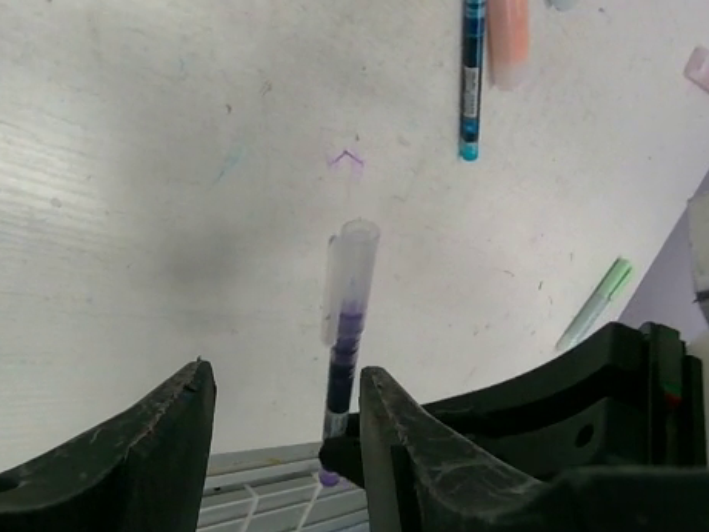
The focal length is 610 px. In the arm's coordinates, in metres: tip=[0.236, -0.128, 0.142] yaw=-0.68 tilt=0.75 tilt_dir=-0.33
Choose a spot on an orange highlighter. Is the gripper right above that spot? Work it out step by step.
Orange highlighter: at (508, 16)
Going straight down, the gripper lands at: (71, 199)
Offset right in the picture ≈ 0.240 m
Offset up in the picture ≈ 0.035 m
Picture right, in the arm's axes = (cos(yaw), sin(yaw)) = (cos(-0.68), sin(-0.68)) = (0.778, -0.629)
Picture up, in the arm's axes = (-sin(yaw), cos(yaw)) = (0.629, 0.778)
Move = offset right × picture right + offset up × picture up = 0.240 × (0.778, -0.629) + 0.035 × (0.629, 0.778) = (0.209, -0.124) m
New position = tip + move = (0.236, -0.128) + (0.209, -0.124) = (0.445, -0.252) m
Length of the move = √(0.209² + (-0.124)²) = 0.243 m
Lined up (within 0.02 m)? 0.243 ≥ 0.02, so no
